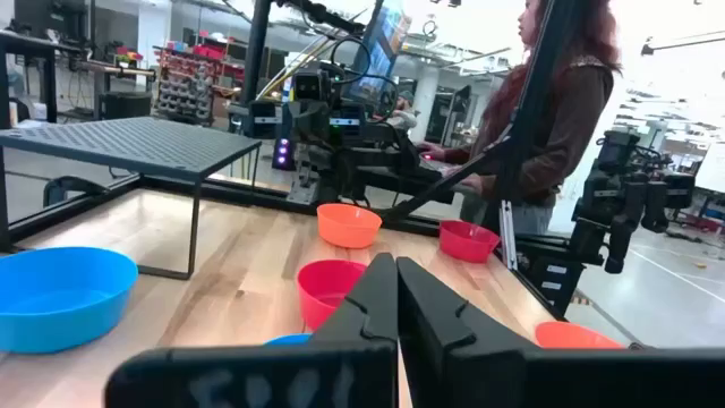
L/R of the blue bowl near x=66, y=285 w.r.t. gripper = left
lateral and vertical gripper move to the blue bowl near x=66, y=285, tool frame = left 0.300 meters, down 0.134 meters
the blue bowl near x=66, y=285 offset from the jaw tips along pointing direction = 0.206 meters
